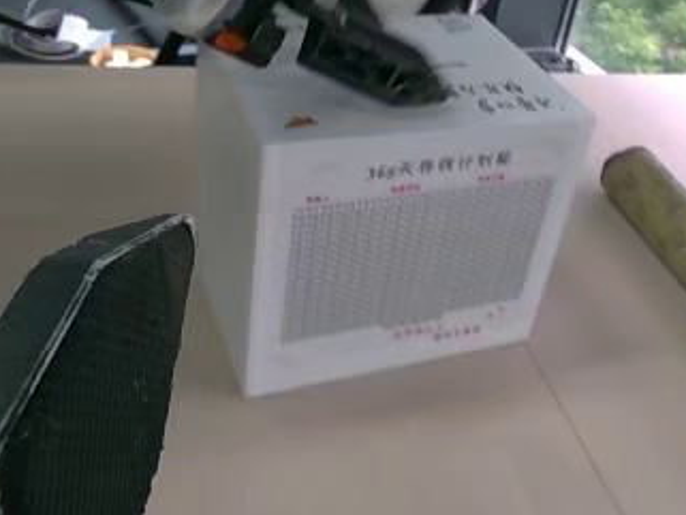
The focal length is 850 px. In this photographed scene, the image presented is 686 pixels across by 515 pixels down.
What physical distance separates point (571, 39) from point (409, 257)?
0.999m

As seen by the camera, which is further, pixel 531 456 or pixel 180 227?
pixel 531 456

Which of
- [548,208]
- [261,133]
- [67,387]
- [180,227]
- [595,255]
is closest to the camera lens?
[67,387]

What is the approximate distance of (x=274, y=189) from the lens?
13.38 inches

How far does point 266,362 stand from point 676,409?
230mm

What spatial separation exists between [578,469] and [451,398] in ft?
0.239

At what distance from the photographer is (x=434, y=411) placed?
0.442 metres

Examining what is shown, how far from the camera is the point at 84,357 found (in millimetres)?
73

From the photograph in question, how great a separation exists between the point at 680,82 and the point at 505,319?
462 mm

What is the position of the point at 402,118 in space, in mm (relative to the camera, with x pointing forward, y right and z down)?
(367, 26, -63)

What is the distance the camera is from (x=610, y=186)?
2.008ft

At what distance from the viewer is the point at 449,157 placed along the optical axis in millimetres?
369

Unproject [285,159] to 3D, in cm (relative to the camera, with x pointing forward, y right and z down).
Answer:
(33.6, -2.4, -4.0)

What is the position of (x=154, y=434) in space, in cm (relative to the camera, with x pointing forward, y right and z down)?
(9.4, -2.0, 1.9)

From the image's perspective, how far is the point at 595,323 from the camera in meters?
0.511

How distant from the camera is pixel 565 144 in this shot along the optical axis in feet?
1.292

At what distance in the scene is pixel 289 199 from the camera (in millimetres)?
345

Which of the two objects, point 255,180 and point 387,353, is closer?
point 255,180

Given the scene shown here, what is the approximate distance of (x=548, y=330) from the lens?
50.1 cm

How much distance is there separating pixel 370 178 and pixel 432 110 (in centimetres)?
5.0

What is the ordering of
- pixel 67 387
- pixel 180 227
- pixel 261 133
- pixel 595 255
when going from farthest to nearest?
pixel 595 255 > pixel 261 133 > pixel 180 227 > pixel 67 387

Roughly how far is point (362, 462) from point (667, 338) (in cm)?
21.5

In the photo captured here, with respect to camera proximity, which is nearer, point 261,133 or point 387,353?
point 261,133
